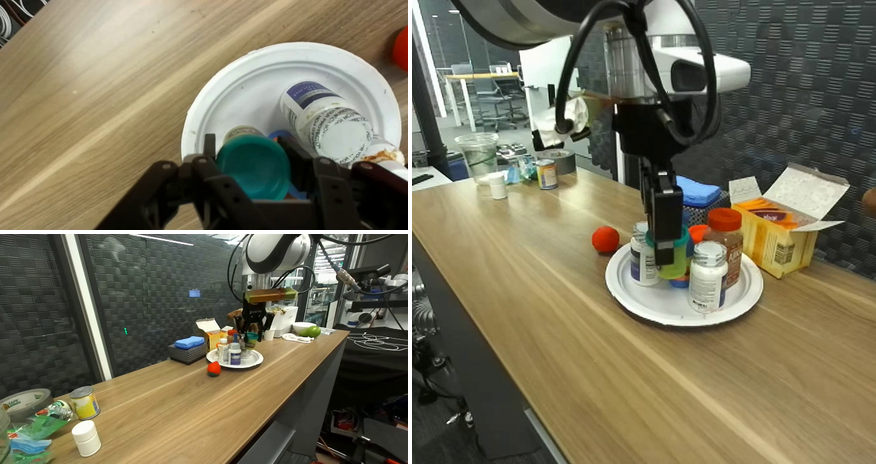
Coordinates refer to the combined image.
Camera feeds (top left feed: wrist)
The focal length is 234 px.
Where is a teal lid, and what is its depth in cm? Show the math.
Position in the image: (255, 169)
Endpoints: (230, 139), (287, 192)
Size in pixels = √((287 − 230)² + (192 − 139)²) = 78 px
Real size ≈ 4.9 cm
Depth = focal length × real size ÷ size in pixels = 234 × 4.9 ÷ 78 = 14.7 cm
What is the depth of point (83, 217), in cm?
30.6
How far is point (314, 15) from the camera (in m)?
0.21
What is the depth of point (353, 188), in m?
0.11
